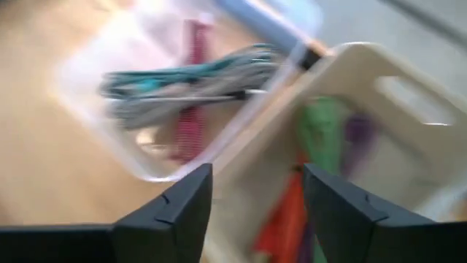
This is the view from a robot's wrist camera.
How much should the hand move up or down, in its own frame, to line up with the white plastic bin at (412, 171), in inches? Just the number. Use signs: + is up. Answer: -2
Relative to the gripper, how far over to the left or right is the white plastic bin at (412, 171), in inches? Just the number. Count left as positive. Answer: -6
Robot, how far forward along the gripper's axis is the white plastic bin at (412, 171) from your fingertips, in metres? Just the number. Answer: 0.10
